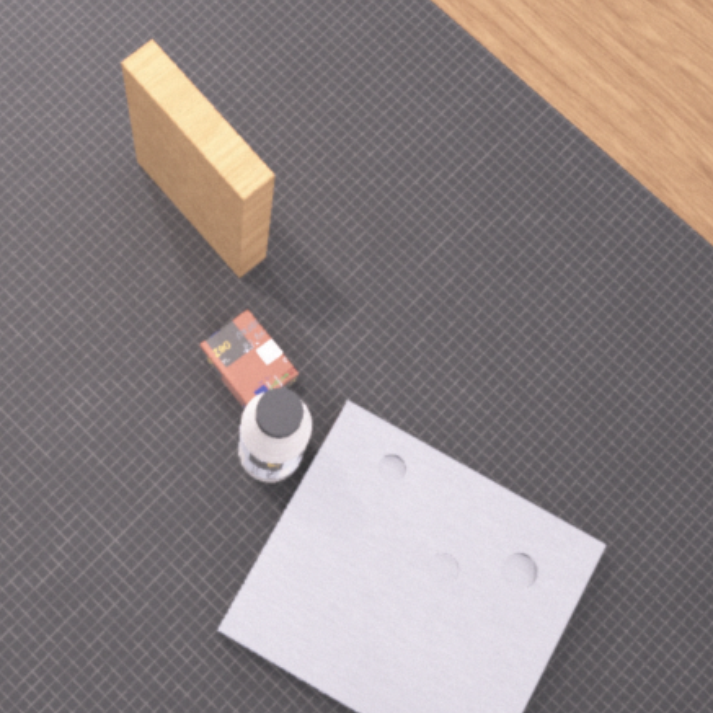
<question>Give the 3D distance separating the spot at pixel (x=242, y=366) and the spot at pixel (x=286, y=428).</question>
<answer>6in</answer>
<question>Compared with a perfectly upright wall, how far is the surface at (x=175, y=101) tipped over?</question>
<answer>90°</answer>
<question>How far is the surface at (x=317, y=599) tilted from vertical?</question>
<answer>90°</answer>
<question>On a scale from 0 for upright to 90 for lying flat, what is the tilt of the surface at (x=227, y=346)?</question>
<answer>90°</answer>
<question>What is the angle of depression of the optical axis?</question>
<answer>75°</answer>
